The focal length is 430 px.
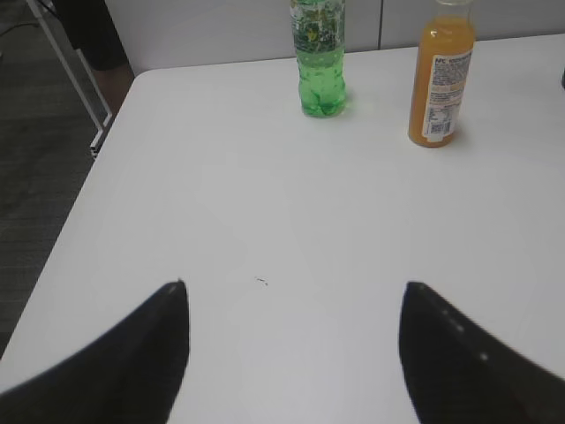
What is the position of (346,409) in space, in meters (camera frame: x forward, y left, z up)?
(0.321, -0.045, -0.155)

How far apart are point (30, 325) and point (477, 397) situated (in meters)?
0.41

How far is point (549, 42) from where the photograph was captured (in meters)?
0.64

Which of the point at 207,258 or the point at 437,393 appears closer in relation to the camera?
the point at 437,393

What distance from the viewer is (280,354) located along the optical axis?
35.4cm

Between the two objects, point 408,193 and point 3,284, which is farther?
point 3,284

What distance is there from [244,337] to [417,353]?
0.921 ft

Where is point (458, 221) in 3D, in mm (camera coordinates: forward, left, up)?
(430, -171, -22)

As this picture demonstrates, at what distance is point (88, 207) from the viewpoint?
0.48 meters

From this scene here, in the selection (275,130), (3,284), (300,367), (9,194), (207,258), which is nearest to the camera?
(300,367)

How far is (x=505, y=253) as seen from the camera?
0.40m

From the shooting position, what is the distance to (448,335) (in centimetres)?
9.0

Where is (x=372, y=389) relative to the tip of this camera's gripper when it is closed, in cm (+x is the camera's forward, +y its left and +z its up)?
(20.9, -6.4, -11.1)

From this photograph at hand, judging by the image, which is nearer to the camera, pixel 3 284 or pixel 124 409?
pixel 124 409

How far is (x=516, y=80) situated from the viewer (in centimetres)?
58.3

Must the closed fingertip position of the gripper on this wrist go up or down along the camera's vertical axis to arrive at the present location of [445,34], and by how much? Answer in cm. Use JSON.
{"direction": "up", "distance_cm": 18.6}

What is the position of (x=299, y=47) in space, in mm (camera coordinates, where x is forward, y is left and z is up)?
(498, -16, 174)

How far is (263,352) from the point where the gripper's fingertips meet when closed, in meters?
0.25

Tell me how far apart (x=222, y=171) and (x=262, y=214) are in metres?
0.09

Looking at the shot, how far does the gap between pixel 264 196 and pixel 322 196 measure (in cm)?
6.4

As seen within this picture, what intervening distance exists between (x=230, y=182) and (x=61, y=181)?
1198mm

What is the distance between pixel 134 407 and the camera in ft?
0.27

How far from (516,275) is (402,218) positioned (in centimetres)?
11.1

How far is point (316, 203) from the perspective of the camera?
0.46 metres

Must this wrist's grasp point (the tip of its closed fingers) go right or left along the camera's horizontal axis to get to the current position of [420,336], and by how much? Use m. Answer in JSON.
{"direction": "right", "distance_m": 0.029}

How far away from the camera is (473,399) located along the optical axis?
7.7cm

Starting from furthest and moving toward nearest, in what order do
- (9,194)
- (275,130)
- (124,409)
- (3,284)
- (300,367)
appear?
(9,194) > (3,284) > (275,130) > (300,367) > (124,409)
